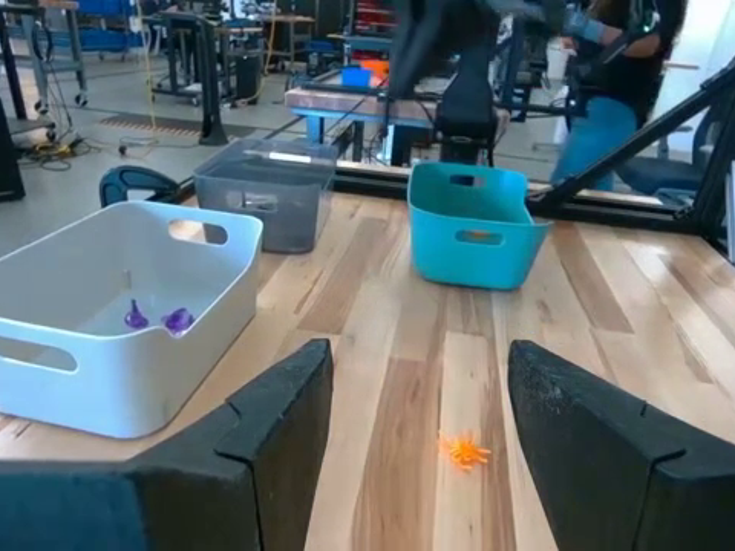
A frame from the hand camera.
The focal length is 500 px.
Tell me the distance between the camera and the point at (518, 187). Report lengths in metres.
about 0.628 m
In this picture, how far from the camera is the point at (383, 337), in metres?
about 0.427 m
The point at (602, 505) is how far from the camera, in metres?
about 0.069 m
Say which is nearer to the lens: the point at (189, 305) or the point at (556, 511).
the point at (556, 511)
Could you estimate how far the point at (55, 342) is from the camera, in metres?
about 0.273 m
